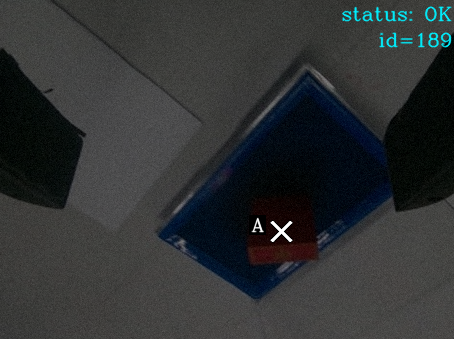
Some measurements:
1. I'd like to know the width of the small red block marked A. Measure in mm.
33
